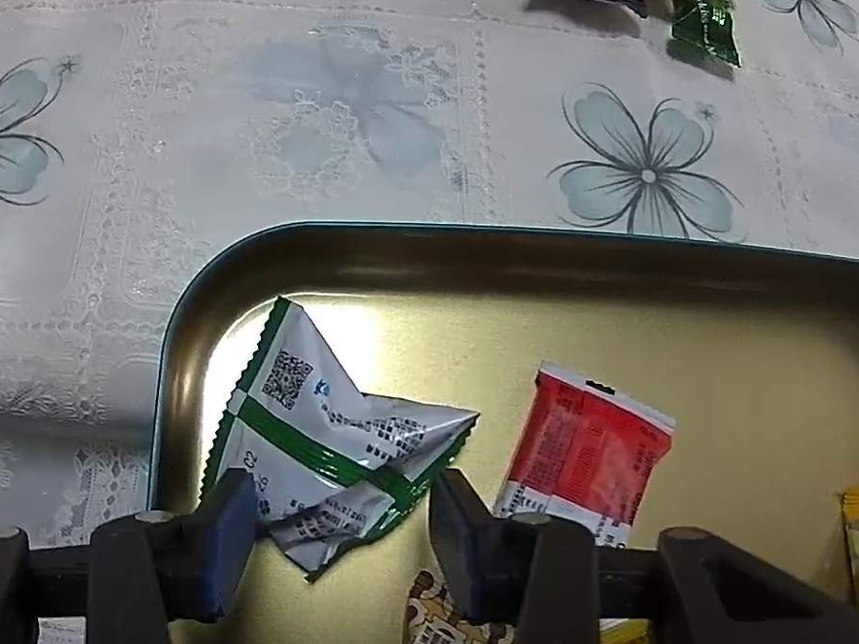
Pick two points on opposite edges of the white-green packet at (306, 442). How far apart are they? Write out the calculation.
Actual size ≈ 6.0 cm
Edge pixels: (230, 396), (414, 508)
Apparent size = √((414 - 230)² + (508 - 396)²) = 215 px
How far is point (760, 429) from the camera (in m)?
0.21
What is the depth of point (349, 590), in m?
0.19
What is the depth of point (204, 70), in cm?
24.5
